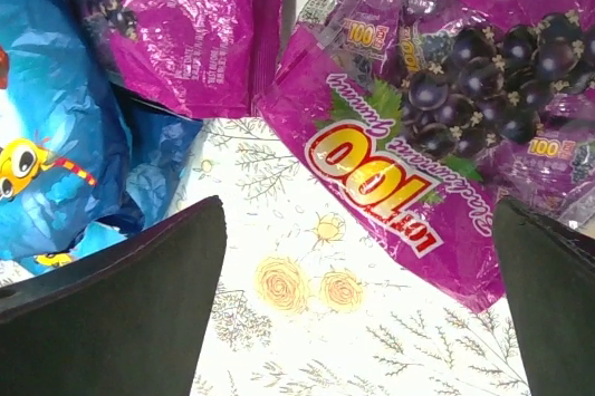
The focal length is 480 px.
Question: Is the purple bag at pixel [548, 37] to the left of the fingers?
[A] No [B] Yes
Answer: A

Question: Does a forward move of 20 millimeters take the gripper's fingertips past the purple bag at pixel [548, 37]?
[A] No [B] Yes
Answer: A

